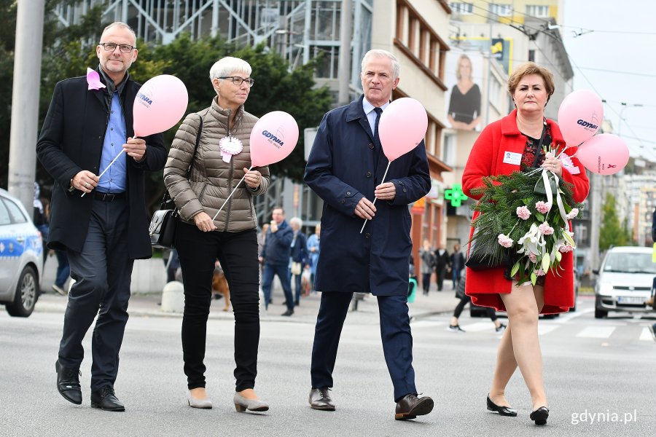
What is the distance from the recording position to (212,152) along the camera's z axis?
6.89 m

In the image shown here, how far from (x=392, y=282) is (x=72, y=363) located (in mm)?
1918

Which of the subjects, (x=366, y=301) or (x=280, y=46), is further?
(x=280, y=46)

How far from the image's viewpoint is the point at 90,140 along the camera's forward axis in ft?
22.0

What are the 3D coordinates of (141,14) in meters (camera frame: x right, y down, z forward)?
(-6.67, -7.33, 41.38)

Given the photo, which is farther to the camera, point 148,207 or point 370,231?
point 148,207

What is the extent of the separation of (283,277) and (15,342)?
9.60 metres

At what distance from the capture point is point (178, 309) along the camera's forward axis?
18.8 meters

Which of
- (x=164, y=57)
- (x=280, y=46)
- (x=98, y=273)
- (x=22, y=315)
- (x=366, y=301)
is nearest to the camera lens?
(x=98, y=273)

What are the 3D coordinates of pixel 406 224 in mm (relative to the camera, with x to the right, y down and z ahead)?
(480, 38, 7074)

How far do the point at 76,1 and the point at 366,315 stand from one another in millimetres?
11844

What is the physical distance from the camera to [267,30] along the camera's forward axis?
40.5 meters

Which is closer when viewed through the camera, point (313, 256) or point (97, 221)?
point (97, 221)

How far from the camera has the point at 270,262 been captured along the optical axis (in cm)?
2052

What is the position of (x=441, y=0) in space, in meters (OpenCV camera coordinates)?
(5.03, -9.69, 51.25)

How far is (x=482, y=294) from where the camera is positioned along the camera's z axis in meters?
7.02

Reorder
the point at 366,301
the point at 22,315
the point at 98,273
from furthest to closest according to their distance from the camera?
the point at 366,301 > the point at 22,315 > the point at 98,273

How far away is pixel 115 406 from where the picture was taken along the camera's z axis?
258 inches

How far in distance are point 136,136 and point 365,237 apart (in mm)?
1491

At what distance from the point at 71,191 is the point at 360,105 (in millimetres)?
1865

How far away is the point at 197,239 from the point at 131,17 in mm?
35881

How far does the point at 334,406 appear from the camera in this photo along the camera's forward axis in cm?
720

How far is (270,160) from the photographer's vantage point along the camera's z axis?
702 centimetres
